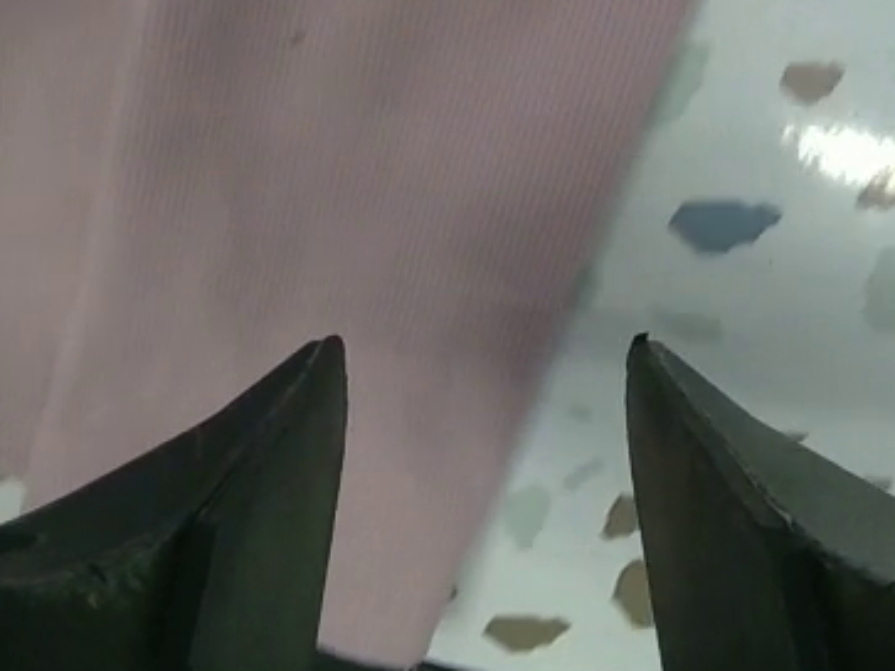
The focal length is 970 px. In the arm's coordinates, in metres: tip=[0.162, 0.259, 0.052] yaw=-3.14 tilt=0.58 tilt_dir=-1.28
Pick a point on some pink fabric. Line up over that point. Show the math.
Pink fabric: pixel (186, 11)
Where the gripper would land: (527, 269)
Offset right in the picture ≈ -0.065 m
Offset up in the picture ≈ 0.049 m
Picture right, in the arm's axes = (cos(yaw), sin(yaw)) = (cos(-3.14), sin(-3.14)) = (-1.000, -0.002)
Picture up, in the arm's axes = (-sin(yaw), cos(yaw)) = (0.002, -1.000)
Move = offset right × picture right + offset up × picture up = -0.065 × (-1.000, -0.002) + 0.049 × (0.002, -1.000) = (0.065, -0.049) m
New position = tip + move = (0.162, 0.259) + (0.065, -0.049) = (0.227, 0.210) m
Length of the move = √(0.065² + (-0.049)²) = 0.081 m
Lined up to begin with (within 0.02 m)? 0.081 ≥ 0.02, so no
